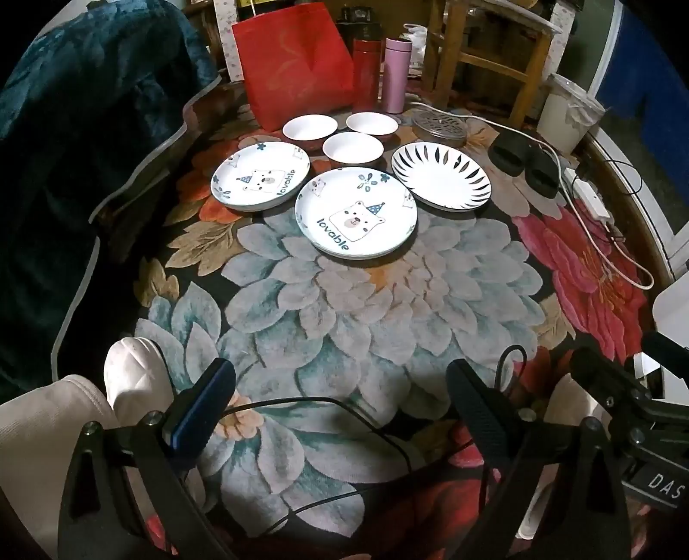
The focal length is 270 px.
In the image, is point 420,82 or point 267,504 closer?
point 267,504

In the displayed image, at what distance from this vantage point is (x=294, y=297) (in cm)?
35.5

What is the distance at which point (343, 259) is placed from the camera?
0.384m

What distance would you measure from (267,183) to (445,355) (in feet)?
1.347

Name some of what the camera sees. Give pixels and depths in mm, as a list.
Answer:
- floral rug (378, 302): 352 mm
- round metal grate (439, 124): 517 mm

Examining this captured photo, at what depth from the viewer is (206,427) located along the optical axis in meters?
0.080

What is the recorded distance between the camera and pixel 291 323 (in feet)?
1.112

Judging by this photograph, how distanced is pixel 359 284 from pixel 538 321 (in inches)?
11.49

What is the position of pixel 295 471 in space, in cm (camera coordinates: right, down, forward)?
(-5.6, 21.7, 25.4)

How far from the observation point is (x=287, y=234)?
40.4 cm

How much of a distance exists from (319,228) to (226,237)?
0.157 m

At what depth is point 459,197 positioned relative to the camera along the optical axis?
0.444m

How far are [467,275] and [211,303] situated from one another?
15.07 inches

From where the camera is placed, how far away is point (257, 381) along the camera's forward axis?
0.993 ft

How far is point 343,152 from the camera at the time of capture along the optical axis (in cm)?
46.7

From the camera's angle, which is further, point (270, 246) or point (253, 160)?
point (253, 160)

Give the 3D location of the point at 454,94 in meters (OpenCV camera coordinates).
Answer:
(0.397, -0.685, 0.699)

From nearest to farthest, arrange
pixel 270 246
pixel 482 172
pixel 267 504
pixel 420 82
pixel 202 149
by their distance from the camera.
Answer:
pixel 267 504
pixel 270 246
pixel 482 172
pixel 202 149
pixel 420 82
